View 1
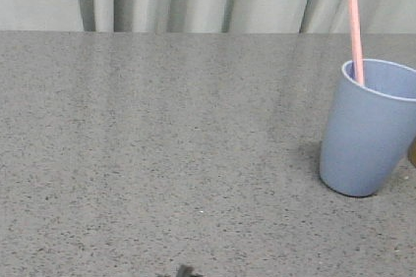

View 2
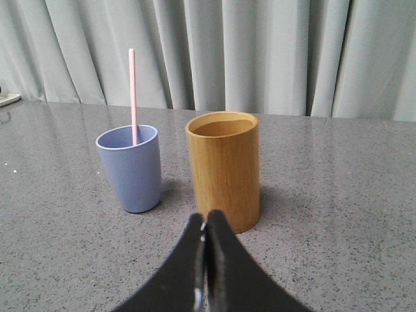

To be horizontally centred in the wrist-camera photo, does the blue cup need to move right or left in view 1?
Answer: Left
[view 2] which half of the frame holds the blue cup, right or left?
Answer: Left
